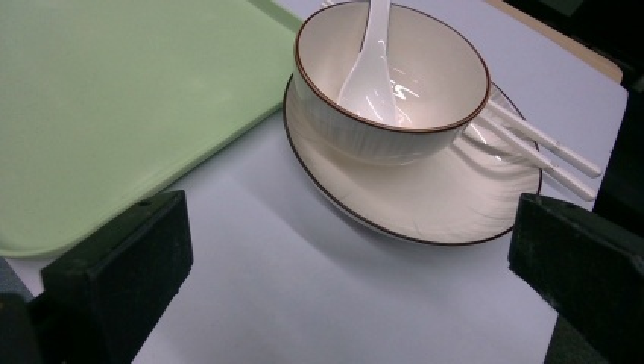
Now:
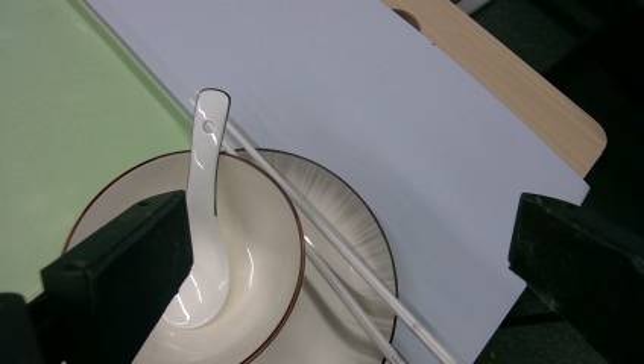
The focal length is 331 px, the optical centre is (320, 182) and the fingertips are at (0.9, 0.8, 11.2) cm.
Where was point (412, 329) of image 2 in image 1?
[553, 149]
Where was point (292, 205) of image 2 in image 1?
[470, 43]
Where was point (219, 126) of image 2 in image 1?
out of view
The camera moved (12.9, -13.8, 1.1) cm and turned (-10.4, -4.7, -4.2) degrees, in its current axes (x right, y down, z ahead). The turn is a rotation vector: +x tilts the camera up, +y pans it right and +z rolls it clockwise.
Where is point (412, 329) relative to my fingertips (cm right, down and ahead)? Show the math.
Same point in image 1: (553, 149)
Lens distortion: small
Without the rotation = (553, 149) rotated by (10.4, 4.7, 4.2) degrees = (609, 102)
Disparity in y = 102 - 329 = -227 px
Pixels from centre = 102 - 182 = -80 px
Depth = (focal length × move down - pixels from centre × move ahead) / disparity = (331 × (-13.8) - (-80) × 1.1) / (-227) = (-4567.8 - (-88)) / (-227) = -4479.8 / (-227) = 19.7 cm
Right of the camera = (x - centre x) × depth / focal length = (412 - 320) × 19.7 / 331 = 5.5 cm
Down from the camera = (y - centre y) × depth / focal length = (329 - 182) × 19.7 / 331 = 8.7 cm
Offset = (right, down, depth) - fingertips = (5.5, 8.7, 19.7) - (0.9, 0.8, 11.2) = (4.6, 7.9, 8.5) cm
Is that point where the fingertips would close? no
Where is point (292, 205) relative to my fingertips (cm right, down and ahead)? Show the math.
Same point in image 1: (470, 43)
Lens distortion: small
Without the rotation = (470, 43) rotated by (10.4, 4.7, 4.2) degrees = (535, -28)
Disparity in x = 535 - 292 = 243 px
Pixels from centre = 535 - 320 = 215 px
Depth = (focal length × move right - pixels from centre × move ahead) / disparity = (331 × 12.9 - 215 × 1.1) / 243 = (4269.9 - 236.5) / 243 = 4033.4 / 243 = 16.6 cm
Right of the camera = (x - centre x) × depth / focal length = (292 - 320) × 16.6 / 331 = -1.4 cm
Down from the camera = (y - centre y) × depth / focal length = (205 - 182) × 16.6 / 331 = 1.2 cm
Offset = (right, down, depth) - fingertips = (-1.4, 1.2, 16.6) - (0.9, 0.8, 11.2) = (-2.3, 0.4, 5.4) cm
Is that point where the fingertips would close? no
